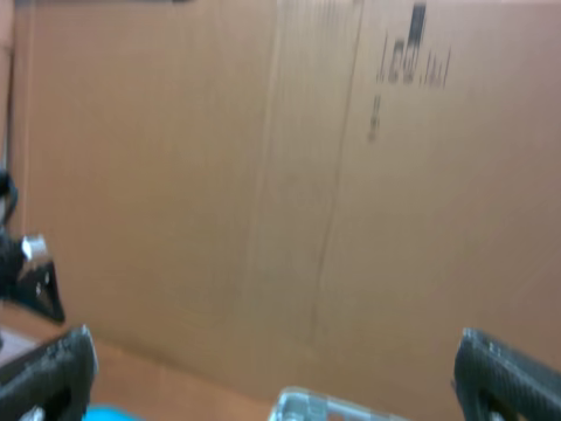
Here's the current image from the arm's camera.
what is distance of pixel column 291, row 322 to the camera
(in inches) Pixel column 291, row 322 sits about 28.3 inches away.
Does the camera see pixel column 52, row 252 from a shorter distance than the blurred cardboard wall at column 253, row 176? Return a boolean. false
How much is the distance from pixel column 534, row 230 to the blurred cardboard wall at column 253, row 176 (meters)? Best guess: 0.469 meters.
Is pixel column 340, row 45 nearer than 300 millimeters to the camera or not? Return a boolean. false
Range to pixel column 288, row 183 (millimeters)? Its depth is about 698 millimeters.
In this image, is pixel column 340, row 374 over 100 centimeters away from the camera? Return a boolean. false
